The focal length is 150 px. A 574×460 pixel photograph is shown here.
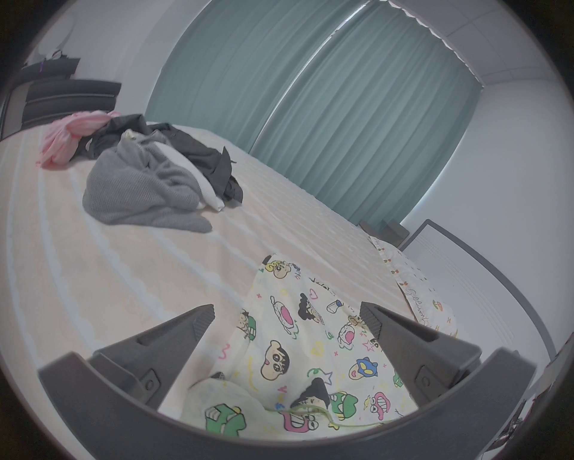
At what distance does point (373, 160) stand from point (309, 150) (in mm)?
587

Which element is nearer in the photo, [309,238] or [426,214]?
[309,238]

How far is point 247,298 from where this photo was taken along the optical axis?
0.658 feet

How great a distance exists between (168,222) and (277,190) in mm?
564

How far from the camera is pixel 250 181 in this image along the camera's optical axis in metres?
0.61

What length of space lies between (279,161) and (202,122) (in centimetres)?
87.3

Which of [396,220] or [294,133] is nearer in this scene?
[294,133]

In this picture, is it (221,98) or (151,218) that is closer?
(151,218)

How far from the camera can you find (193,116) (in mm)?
1179

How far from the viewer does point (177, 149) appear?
0.886 feet

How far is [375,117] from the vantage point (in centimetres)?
104.0

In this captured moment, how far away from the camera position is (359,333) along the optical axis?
0.24 m

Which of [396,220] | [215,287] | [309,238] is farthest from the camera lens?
[396,220]

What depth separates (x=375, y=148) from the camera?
3.801ft

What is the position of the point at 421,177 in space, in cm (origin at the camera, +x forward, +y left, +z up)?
(118.2, -134.2, 52.0)

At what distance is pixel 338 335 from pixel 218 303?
7.94 inches

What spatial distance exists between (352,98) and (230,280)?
1576 mm

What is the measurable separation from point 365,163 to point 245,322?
1.48 metres

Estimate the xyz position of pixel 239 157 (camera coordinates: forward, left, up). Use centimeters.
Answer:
(85.4, 28.0, 43.3)

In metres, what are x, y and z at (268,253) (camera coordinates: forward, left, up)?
(0.314, 0.037, -0.049)

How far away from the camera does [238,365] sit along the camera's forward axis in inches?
4.98

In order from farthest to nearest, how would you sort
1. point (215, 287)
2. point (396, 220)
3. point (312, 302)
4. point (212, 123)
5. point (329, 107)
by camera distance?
point (396, 220)
point (212, 123)
point (329, 107)
point (312, 302)
point (215, 287)

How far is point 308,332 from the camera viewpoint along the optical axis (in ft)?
0.65
